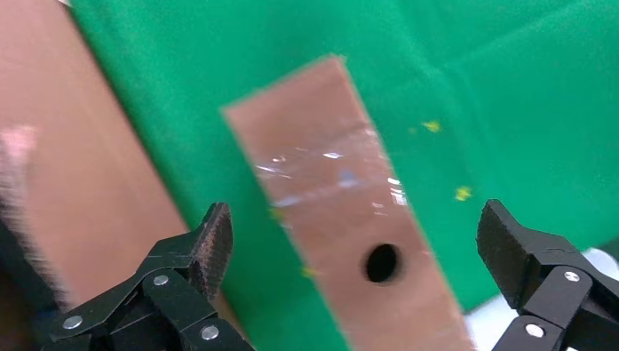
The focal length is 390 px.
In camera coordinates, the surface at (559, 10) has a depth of 40 cm.
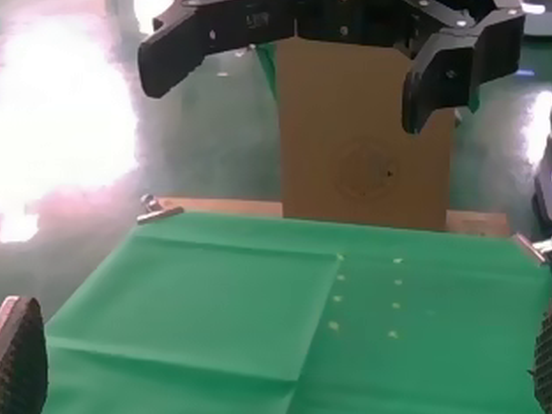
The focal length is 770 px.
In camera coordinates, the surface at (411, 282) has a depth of 99 cm.
